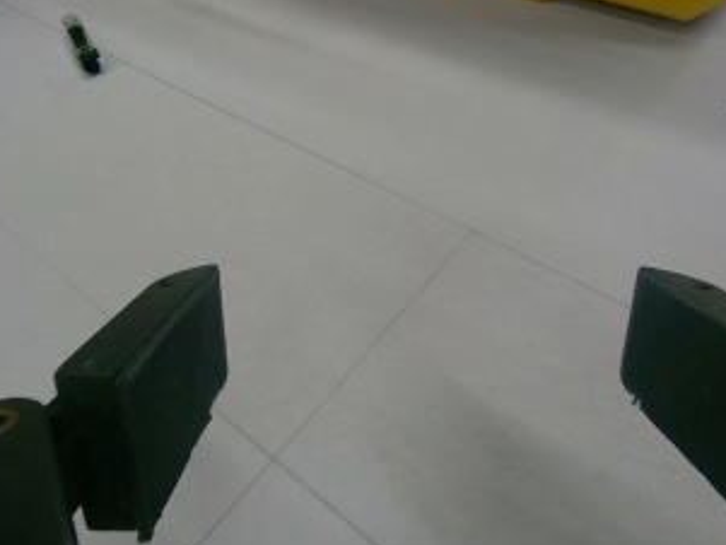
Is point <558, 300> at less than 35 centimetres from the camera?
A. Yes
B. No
A. Yes
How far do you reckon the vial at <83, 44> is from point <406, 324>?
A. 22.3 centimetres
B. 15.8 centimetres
A. 22.3 centimetres
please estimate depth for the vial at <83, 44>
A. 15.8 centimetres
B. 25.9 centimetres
B. 25.9 centimetres
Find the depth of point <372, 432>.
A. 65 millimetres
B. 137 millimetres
B. 137 millimetres
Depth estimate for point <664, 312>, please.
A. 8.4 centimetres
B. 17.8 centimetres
A. 8.4 centimetres
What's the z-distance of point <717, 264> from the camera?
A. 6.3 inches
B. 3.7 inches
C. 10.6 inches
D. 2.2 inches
A. 6.3 inches
